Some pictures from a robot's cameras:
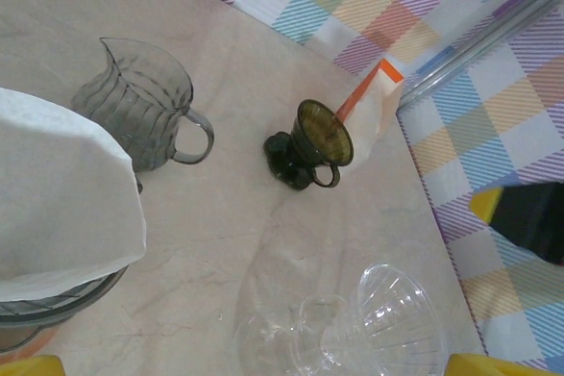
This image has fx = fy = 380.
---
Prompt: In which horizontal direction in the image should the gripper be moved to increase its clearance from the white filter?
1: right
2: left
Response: 1

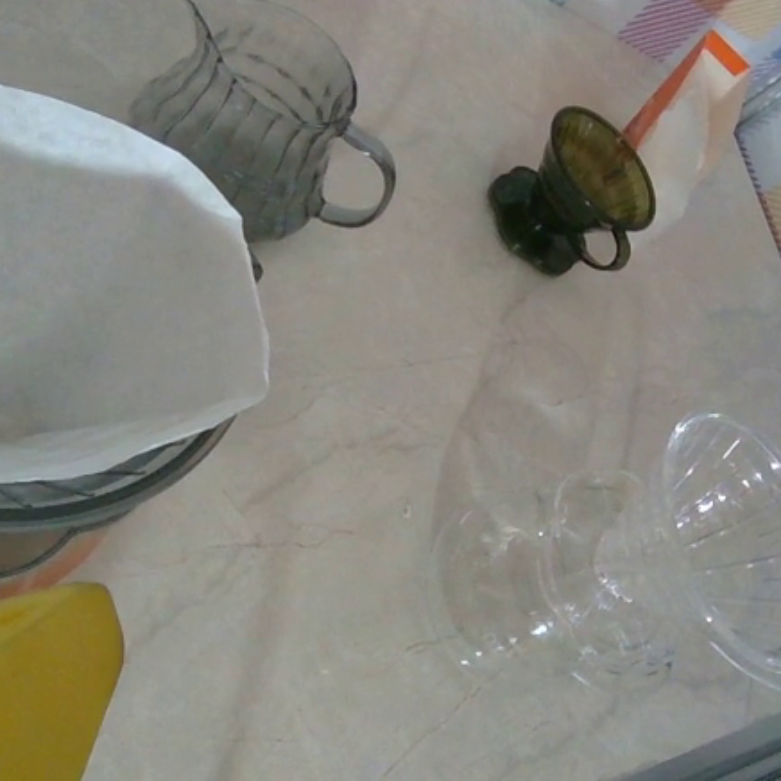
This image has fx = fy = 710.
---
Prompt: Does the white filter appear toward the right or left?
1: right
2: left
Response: 2

